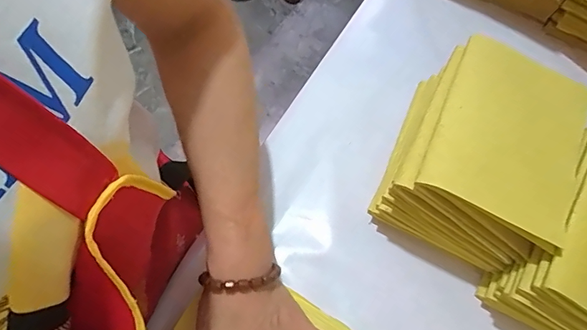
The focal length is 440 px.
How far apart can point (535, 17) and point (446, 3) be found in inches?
3.80

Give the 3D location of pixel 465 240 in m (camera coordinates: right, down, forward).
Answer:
(0.140, 0.062, 0.370)

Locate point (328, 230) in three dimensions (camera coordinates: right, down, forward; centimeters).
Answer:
(3.3, 6.3, 42.6)

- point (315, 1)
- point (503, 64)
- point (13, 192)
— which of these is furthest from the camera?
point (315, 1)

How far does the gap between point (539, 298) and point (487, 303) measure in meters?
0.064

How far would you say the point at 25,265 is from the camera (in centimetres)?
15.5

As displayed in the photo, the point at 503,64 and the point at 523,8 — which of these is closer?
the point at 503,64

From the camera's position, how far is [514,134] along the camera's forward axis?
379 millimetres

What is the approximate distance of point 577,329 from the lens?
340 mm

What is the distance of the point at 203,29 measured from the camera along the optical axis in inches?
11.95

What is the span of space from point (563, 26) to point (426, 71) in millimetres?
159

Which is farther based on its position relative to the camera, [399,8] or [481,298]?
[399,8]

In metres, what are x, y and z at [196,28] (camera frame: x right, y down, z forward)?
(-0.067, -0.092, 0.303)

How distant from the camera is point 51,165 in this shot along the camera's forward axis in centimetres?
15.3

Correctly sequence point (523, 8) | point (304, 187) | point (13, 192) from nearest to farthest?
point (13, 192)
point (304, 187)
point (523, 8)

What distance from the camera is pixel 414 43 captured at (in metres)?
0.518

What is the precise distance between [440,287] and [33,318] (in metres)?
0.339

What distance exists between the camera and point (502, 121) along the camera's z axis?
37.9 centimetres

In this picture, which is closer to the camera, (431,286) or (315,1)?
(431,286)

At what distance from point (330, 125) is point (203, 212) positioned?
19.7 centimetres

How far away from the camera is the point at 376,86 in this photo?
1.626ft

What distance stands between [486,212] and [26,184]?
28.7 centimetres

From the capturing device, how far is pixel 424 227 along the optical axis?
388mm
